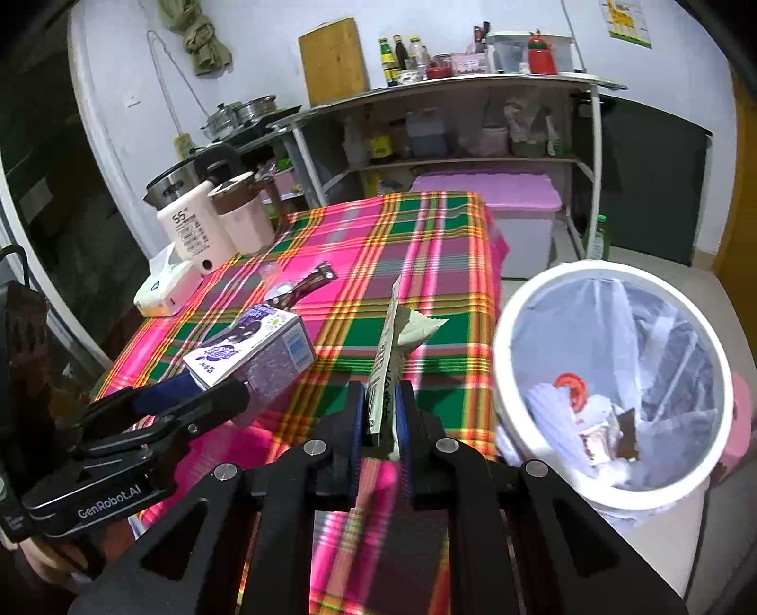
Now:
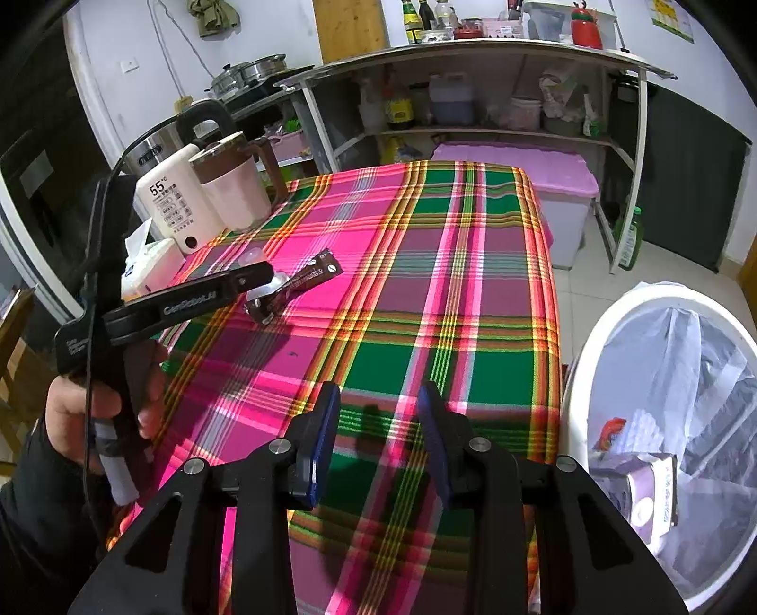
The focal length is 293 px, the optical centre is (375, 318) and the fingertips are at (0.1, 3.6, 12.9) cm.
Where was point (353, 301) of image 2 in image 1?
[346, 295]
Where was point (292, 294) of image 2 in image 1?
[300, 295]
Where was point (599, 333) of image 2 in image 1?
[519, 298]
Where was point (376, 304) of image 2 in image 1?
[363, 296]
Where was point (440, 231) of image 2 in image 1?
[408, 245]
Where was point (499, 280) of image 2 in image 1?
[449, 272]
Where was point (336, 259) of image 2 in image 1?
[332, 269]
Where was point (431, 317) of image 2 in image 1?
[400, 299]
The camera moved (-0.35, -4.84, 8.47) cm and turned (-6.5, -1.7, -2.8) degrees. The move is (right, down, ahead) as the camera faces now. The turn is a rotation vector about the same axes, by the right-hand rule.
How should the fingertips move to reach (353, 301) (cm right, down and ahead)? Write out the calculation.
In image 1: (346, 295)
Lens distortion: small
Without the rotation = (346, 295) rotated by (6.5, 1.7, 2.8) degrees = (356, 260)
Shift in y = 260 - 301 = -41 px
Pixels from centre = 260 - 318 = -58 px
Depth = (focal length * move down - pixels from centre * move ahead) / shift = (293 * (-4.84) - (-58) * 8.47) / (-41) = (-1418.12 - (-491.26)) / (-41) = -926.86 / (-41) = 22.6 cm
Right of the camera = (x - centre x) * depth / focal length = (353 - 375) * 22.6 / 293 = -1.7 cm
Down from the camera = (y - centre y) * depth / focal length = (301 - 318) * 22.6 / 293 = -1.3 cm
Offset = (right, down, depth) - fingertips = (-1.7, -1.3, 22.6) - (0.1, 3.6, 12.9) = (-1.8, -4.9, 9.7) cm
Would the fingertips close on that exact spot? no
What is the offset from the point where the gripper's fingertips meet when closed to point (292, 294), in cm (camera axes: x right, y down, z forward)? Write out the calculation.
In image 1: (300, 295)
Lens distortion: small
Without the rotation = (300, 295) rotated by (6.5, 1.7, 2.8) degrees = (310, 258)
Shift in y = 258 - 294 = -36 px
Pixels from centre = 258 - 318 = -60 px
Depth = (focal length * move down - pixels from centre * move ahead) / shift = (293 * (-4.84) - (-60) * 8.47) / (-36) = (-1418.12 - (-508.2)) / (-36) = -909.92 / (-36) = 25.3 cm
Right of the camera: about -7.5 cm
Down from the camera: about -2.1 cm
Offset = (right, down, depth) - fingertips = (-7.5, -2.1, 25.3) - (0.1, 3.6, 12.9) = (-7.6, -5.7, 12.4) cm
Would the fingertips close on that exact spot? no
